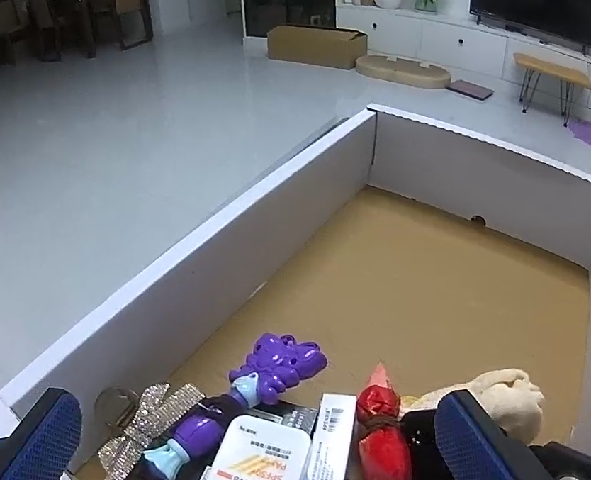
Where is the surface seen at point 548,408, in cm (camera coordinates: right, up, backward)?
(19.5, -12.2, -27.3)

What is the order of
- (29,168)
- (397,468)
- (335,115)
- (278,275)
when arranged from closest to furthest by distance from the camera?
(397,468)
(278,275)
(29,168)
(335,115)

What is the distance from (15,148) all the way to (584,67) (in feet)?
10.587

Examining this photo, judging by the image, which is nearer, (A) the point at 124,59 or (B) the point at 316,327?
(B) the point at 316,327

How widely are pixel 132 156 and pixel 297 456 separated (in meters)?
1.730

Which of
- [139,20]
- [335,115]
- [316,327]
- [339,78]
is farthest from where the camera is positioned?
[139,20]

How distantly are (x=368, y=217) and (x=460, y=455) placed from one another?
37.9cm

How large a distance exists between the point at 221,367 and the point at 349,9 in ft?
9.872

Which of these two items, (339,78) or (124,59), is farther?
(124,59)

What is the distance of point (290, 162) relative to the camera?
359 mm

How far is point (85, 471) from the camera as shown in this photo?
23.2 cm

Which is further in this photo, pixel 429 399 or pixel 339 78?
pixel 339 78

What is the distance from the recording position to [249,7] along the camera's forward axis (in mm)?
3117

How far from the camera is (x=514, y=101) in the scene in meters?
2.378

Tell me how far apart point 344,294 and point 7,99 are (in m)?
3.289

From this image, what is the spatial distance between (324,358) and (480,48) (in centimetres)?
277.9

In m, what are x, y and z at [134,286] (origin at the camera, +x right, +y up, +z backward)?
(-0.093, -0.027, -0.240)

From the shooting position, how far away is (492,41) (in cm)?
234.6

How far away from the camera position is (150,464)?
0.199m

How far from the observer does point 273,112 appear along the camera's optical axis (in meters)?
2.068

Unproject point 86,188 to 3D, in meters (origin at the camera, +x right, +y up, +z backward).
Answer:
(-0.789, 0.204, -1.520)

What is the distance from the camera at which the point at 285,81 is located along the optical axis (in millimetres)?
2461

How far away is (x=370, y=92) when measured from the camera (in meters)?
2.313
